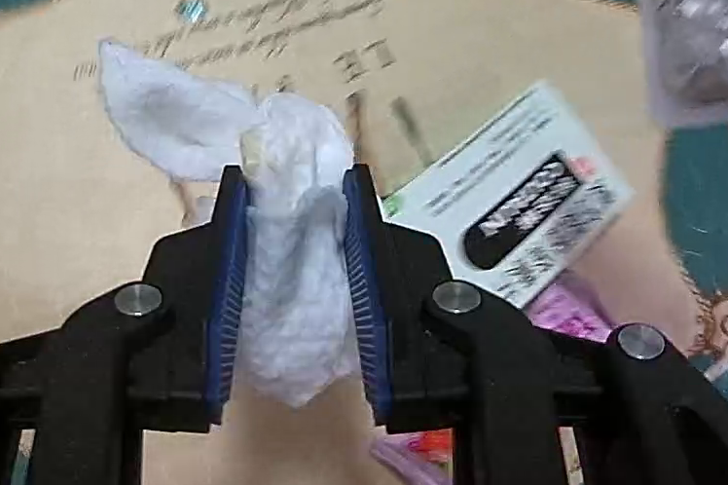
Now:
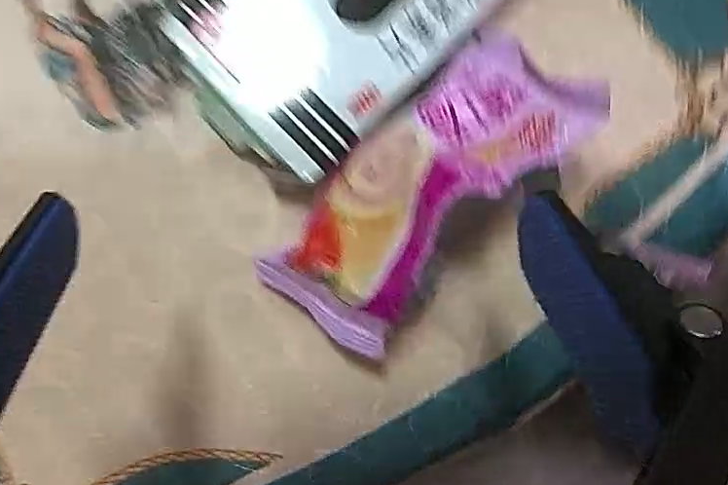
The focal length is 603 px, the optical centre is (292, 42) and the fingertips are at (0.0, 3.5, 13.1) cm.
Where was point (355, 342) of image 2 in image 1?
out of view
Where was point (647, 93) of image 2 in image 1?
[676, 319]
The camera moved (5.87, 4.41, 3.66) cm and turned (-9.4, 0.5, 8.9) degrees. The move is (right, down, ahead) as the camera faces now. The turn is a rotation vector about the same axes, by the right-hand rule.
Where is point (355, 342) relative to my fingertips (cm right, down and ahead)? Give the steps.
Same point in image 1: out of view, so can't triangulate
Depth by eye ~ 16.4 cm
Right of the camera ~ 1.9 cm
Down from the camera ~ 9.0 cm
Offset = (right, down, depth) - fingertips = (1.9, 9.0, 16.4) - (0.0, 3.5, 13.1) = (1.9, 5.5, 3.3) cm
Between the fingers? no
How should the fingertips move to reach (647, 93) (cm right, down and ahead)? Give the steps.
Same point in image 1: (676, 319)
Lens distortion: too large to triangulate
Depth by eye ~ 19.4 cm
Right of the camera ~ 13.1 cm
Down from the camera ~ 1.9 cm
Offset = (right, down, depth) - fingertips = (13.1, 1.9, 19.4) - (0.0, 3.5, 13.1) = (13.1, -1.6, 6.3) cm
Between the fingers? no
